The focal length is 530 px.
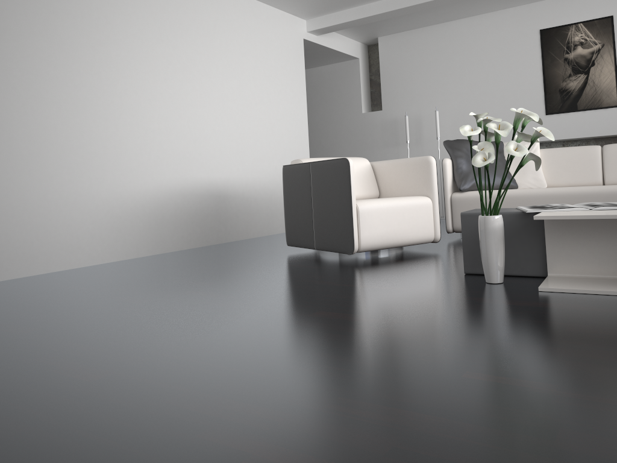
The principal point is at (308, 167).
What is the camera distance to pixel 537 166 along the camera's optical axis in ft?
7.82

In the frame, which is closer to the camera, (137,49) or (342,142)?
(137,49)

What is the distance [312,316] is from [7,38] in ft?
9.28

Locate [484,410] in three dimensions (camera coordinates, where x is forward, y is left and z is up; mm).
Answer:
(1114, -369, -510)

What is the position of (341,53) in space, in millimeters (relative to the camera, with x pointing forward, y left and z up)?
(7176, -452, 1547)

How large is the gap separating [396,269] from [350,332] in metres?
1.27

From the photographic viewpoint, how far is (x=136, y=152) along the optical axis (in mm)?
4246

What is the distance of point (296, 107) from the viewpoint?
20.2 feet

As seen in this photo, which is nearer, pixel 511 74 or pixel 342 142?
pixel 511 74

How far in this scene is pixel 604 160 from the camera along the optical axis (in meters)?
4.24

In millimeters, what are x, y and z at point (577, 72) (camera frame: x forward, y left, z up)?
(5964, -3024, 1076)

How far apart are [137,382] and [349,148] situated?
6363 mm

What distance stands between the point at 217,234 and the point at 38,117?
1919 millimetres

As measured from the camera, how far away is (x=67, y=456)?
3.33ft

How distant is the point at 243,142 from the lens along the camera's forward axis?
5.34 meters

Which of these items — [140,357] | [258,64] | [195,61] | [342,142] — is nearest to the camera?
[140,357]

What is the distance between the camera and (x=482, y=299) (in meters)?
2.13

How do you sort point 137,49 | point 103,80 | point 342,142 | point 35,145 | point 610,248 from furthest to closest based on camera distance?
point 342,142
point 137,49
point 103,80
point 35,145
point 610,248

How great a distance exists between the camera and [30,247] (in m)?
3.49

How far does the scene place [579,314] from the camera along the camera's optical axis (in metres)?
1.83

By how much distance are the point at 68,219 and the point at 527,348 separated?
126 inches

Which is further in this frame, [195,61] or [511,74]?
[511,74]

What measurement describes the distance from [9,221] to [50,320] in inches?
60.1
